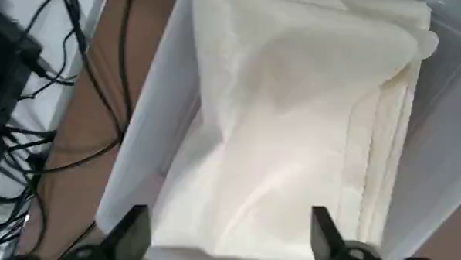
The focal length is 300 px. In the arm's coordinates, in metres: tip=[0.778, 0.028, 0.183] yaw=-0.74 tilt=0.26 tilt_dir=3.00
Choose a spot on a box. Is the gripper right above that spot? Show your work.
Box: at (455, 119)
Going straight down, the gripper lands at: (256, 165)
Gap right in the image ≈ 0.152 m
Gap up in the image ≈ 0.020 m
Image right, in the arm's axes = (cos(yaw), sin(yaw)) = (cos(-0.74), sin(-0.74)) = (0.738, -0.674)
Image up, in the arm's axes = (-sin(yaw), cos(yaw)) = (0.674, 0.738)
Move = gap right * image right + gap up * image up = 0.152 * (0.738, -0.674) + 0.020 * (0.674, 0.738) = (0.126, -0.088) m
Goal = tip + move = (0.778, 0.028) + (0.126, -0.088) = (0.904, -0.060) m
Distance to move = sqrt(0.126^2 + (-0.088)^2) = 0.154 m
Lined up (within 0.02 m)? 0.154 >= 0.02, so no
